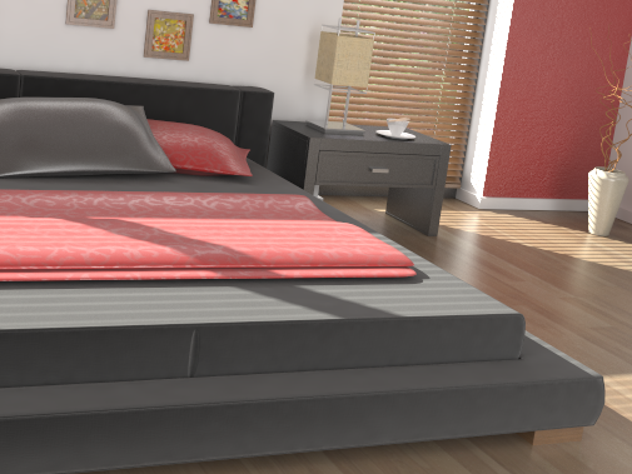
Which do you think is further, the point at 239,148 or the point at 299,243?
the point at 239,148

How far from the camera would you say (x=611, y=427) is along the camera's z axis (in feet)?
10.1

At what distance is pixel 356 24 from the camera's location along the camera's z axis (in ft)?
17.5

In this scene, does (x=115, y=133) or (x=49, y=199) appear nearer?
(x=49, y=199)

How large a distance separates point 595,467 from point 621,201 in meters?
3.37

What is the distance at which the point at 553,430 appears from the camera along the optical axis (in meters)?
2.91

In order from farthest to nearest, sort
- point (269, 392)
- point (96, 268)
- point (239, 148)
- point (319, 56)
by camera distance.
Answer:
point (319, 56)
point (239, 148)
point (96, 268)
point (269, 392)

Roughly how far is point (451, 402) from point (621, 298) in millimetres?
1917

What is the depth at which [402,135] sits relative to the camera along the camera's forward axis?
4956mm

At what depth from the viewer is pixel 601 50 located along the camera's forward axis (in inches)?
229

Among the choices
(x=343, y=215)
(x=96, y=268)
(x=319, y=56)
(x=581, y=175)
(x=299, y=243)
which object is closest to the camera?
(x=96, y=268)

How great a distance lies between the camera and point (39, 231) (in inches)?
115

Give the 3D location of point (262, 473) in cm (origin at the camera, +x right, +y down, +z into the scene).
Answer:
(-12, 53, 255)

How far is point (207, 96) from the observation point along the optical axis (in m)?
4.63

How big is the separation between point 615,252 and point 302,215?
215cm

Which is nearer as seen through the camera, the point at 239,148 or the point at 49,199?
the point at 49,199

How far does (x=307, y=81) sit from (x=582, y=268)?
4.83 ft

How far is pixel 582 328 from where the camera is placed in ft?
12.9

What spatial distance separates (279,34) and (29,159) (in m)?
1.57

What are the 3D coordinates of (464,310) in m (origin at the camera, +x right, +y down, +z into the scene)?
(0.39, 0.19, 2.89)

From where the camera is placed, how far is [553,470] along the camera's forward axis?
109 inches

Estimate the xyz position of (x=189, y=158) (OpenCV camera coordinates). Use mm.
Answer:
(-464, -290, 4068)

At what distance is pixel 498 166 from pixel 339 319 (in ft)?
10.6
